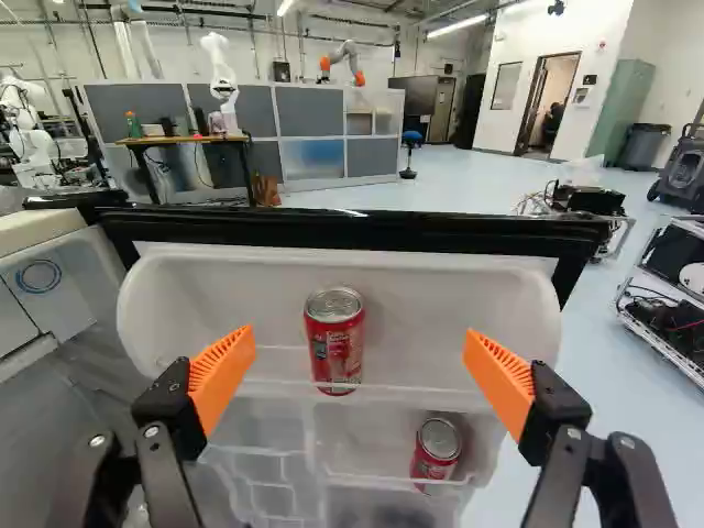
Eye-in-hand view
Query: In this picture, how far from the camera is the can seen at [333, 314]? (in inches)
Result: 9.2 inches.
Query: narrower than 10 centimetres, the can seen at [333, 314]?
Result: Yes.
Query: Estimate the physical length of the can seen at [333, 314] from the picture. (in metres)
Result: 0.091 metres.
